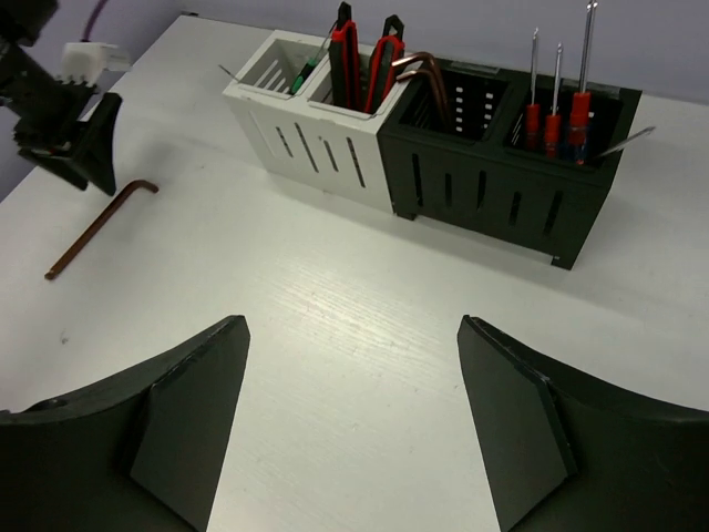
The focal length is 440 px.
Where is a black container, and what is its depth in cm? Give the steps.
Position in the image: (471, 177)
Edge pixels: (391, 113), (612, 183)
Size in the image = √((612 - 391)² + (183 - 113)²) = 232 px
Real size ≈ 18.7 cm
Distance = focal length × real size / size in the image = 440 × 18.7 / 232 = 35.5 cm
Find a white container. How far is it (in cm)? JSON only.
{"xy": [316, 143], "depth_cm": 44.8}
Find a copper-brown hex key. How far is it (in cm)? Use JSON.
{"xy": [139, 183], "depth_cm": 59.9}
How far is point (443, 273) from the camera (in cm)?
44.8
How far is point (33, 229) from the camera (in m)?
0.608
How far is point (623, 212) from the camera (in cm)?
43.8
